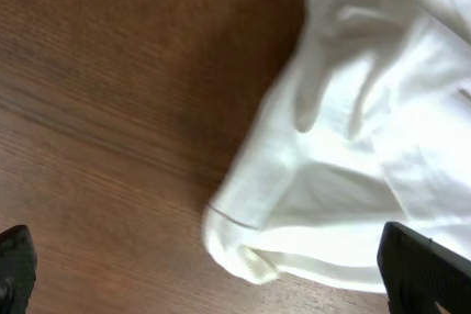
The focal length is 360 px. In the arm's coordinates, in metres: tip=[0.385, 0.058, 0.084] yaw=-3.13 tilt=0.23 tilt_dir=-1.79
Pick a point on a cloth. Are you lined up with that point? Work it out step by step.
Cloth: pixel (404, 134)
Going straight down, the gripper lands at: (199, 139)
Offset right in the picture ≈ 0.097 m
Offset up in the picture ≈ 0.009 m
Picture right, in the arm's axes = (cos(yaw), sin(yaw)) = (cos(-3.13), sin(-3.13)) = (-1.000, -0.012)
Picture up, in the arm's axes = (-sin(yaw), cos(yaw)) = (0.012, -1.000)
Move = offset right × picture right + offset up × picture up = 0.097 × (-1.000, -0.012) + 0.009 × (0.012, -1.000) = (-0.097, -0.010) m
New position = tip + move = (0.385, 0.058) + (-0.097, -0.010) = (0.288, 0.048) m
Distance to move = √((-0.097)² + (-0.010)²) = 0.098 m
Lined up (within 0.02 m)? 0.098 ≥ 0.02, so no
